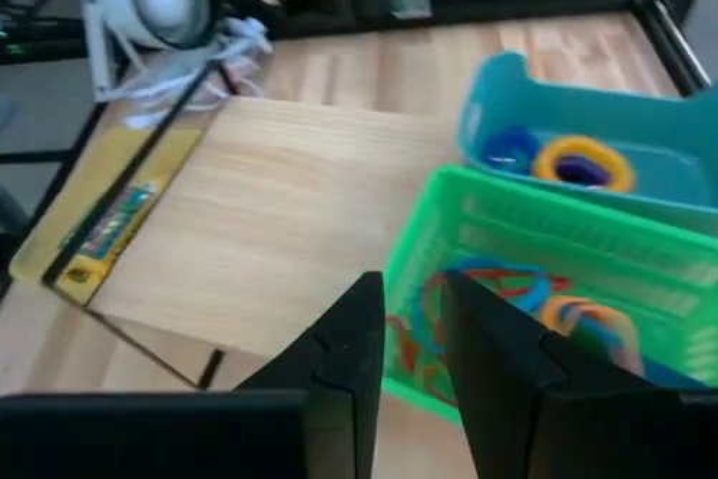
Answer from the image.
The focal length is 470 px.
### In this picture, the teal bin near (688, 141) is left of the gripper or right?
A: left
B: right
B: right

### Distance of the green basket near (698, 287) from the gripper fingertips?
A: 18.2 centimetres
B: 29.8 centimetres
A: 18.2 centimetres

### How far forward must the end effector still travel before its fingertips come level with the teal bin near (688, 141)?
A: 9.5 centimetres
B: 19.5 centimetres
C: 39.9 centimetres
B: 19.5 centimetres

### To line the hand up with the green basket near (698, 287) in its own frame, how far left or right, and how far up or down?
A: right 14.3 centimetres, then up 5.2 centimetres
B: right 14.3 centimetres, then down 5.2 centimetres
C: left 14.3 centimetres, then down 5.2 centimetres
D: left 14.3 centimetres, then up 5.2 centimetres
B: right 14.3 centimetres, then down 5.2 centimetres

